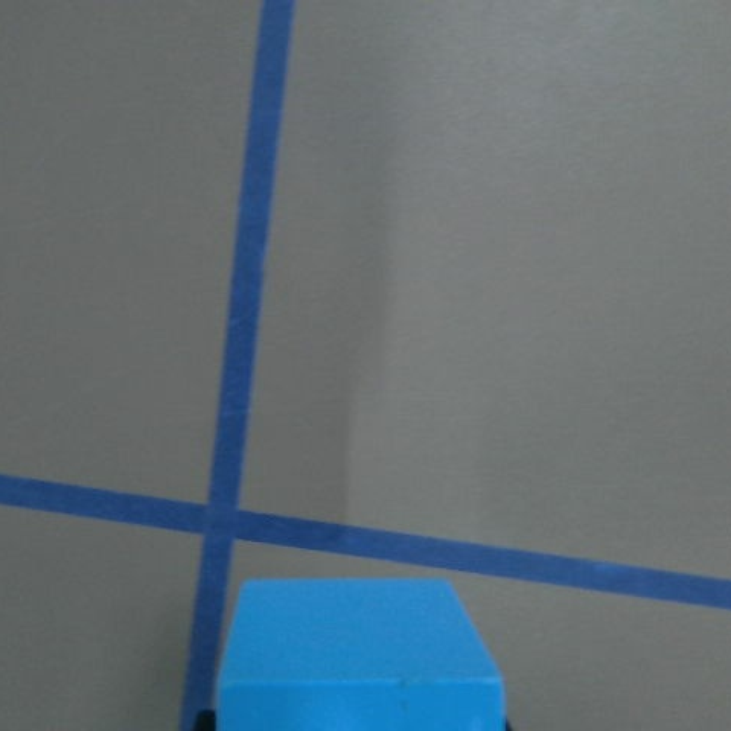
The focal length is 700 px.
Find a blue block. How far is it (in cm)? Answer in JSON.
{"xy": [326, 654], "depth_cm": 13.3}
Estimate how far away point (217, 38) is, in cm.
21.4
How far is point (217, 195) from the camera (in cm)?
21.8
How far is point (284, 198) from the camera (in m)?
0.218
